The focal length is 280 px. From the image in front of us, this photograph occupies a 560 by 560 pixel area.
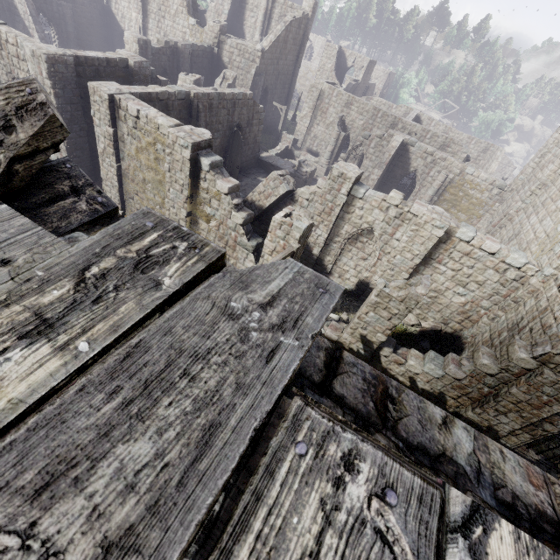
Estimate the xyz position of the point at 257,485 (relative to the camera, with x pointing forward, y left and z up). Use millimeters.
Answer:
(829, 66, -608)

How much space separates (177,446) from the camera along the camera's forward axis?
2.70ft

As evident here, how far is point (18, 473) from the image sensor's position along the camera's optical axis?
71cm

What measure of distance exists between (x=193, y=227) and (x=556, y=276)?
15.5m

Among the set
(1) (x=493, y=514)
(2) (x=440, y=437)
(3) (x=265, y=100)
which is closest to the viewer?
(1) (x=493, y=514)

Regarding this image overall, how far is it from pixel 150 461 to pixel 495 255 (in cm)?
1507

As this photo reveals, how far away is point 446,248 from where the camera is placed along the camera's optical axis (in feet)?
42.7

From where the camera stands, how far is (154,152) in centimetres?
1228

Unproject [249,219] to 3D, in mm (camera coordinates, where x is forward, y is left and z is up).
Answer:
(12117, 1306, 2632)

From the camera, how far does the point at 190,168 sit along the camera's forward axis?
11.4 metres

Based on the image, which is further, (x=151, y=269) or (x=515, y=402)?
(x=515, y=402)

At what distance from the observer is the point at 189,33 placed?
28391 mm

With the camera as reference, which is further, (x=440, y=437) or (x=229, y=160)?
(x=229, y=160)

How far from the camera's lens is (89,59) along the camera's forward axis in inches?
555

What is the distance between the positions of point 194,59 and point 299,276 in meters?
33.4

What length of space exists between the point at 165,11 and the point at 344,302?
34.4 m

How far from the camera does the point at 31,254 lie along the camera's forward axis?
129 centimetres

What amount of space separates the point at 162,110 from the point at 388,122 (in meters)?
21.7

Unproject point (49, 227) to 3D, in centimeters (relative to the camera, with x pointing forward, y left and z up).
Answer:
(195, 160, 36)

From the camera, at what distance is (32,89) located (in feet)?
5.89

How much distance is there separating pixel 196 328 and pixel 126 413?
36cm

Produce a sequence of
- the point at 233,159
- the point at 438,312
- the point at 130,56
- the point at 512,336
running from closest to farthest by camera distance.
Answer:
the point at 512,336 → the point at 438,312 → the point at 130,56 → the point at 233,159

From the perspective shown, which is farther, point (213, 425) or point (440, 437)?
point (440, 437)
